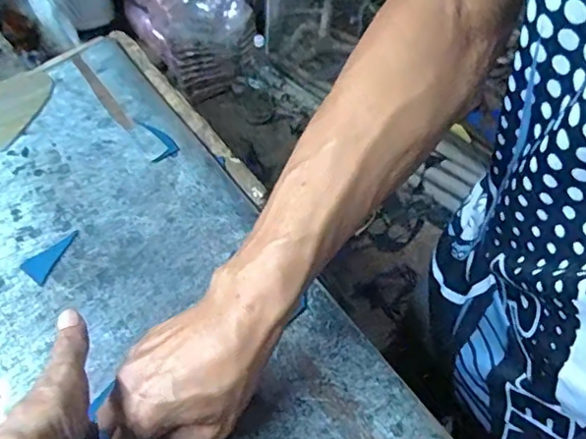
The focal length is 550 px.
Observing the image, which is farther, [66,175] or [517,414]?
[66,175]

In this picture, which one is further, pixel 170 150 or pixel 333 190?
pixel 170 150

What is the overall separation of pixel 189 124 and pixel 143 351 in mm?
302

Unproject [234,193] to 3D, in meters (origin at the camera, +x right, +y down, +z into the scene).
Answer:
(-0.055, -0.023, 0.518)

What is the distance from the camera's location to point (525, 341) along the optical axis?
36.5 cm

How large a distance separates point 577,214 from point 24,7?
3.934ft

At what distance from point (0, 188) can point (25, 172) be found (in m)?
0.027

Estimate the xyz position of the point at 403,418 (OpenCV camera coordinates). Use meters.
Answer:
(0.079, 0.143, 0.388)

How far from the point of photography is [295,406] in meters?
0.401

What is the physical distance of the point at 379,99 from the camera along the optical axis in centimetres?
32.8

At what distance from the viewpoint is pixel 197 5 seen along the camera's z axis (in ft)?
5.928

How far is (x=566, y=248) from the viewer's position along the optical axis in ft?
1.016

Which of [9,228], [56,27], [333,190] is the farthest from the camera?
[56,27]

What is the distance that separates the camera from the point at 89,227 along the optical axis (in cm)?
51.3

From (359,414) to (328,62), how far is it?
1714 millimetres

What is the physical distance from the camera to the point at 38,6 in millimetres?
1120

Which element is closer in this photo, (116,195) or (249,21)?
(116,195)

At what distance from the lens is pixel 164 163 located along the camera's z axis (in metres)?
0.544

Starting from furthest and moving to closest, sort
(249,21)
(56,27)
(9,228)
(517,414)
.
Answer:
(249,21)
(56,27)
(9,228)
(517,414)

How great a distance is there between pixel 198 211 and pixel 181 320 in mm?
184

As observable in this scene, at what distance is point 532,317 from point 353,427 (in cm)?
14.5

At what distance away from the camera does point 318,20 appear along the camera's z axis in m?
1.932

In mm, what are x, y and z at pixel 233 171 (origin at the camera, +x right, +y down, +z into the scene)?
(-58, -46, 541)
